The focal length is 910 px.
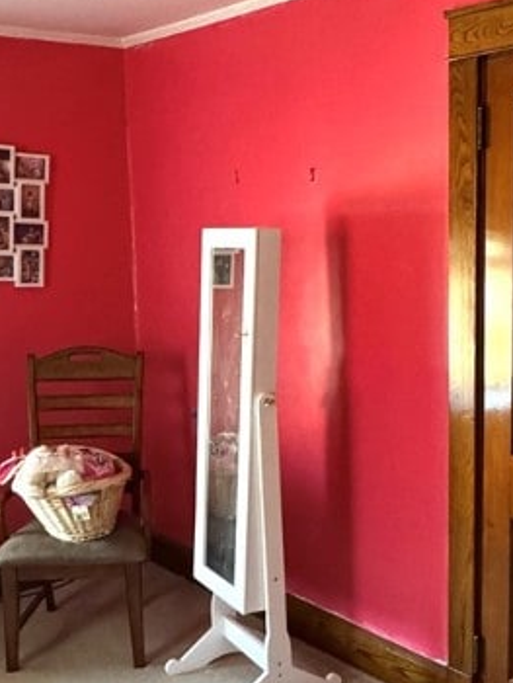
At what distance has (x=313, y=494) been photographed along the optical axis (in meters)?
3.23

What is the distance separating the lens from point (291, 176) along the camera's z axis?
3.16 meters

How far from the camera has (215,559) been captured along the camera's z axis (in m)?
3.07

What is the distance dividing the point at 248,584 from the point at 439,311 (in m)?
1.03

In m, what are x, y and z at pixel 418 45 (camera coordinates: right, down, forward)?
(0.47, -0.87, 2.67)

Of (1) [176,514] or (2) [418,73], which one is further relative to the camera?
(1) [176,514]

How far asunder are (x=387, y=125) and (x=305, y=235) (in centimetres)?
50

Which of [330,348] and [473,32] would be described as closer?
[473,32]

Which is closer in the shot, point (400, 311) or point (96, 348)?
point (400, 311)

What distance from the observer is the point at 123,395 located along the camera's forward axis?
3.64m

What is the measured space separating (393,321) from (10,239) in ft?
5.56

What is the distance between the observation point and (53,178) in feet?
12.4

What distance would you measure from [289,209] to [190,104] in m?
0.73

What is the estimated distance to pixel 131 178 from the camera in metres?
3.99

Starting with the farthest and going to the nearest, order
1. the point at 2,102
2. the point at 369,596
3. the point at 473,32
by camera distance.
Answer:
the point at 2,102, the point at 369,596, the point at 473,32

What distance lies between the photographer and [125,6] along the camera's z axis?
3278mm

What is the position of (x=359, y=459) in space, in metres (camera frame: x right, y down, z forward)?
(0.34, 0.39, 3.03)

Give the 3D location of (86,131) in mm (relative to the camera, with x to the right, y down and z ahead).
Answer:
(-718, -887, 3860)

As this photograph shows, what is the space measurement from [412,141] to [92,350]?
1.58m

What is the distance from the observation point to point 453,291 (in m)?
2.61

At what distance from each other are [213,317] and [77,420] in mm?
1071

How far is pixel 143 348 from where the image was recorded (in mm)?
4072

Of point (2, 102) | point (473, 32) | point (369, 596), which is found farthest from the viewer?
point (2, 102)
